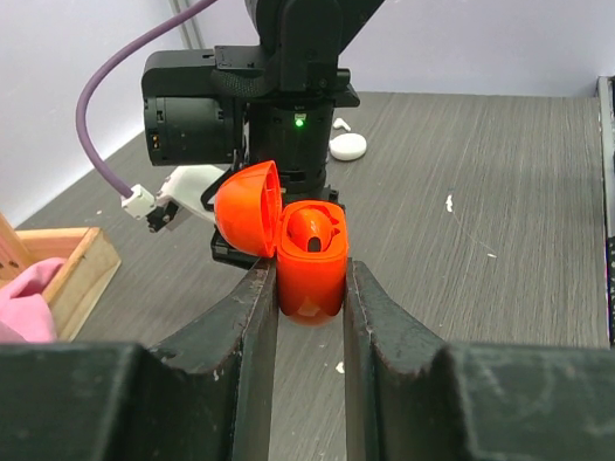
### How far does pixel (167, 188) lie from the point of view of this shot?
13.8 inches

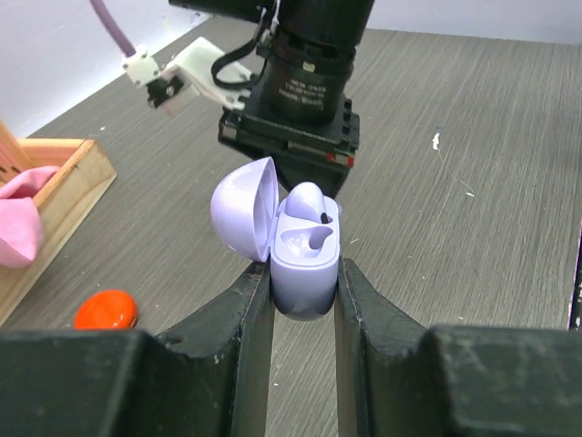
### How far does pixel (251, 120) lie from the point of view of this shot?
10.9 inches

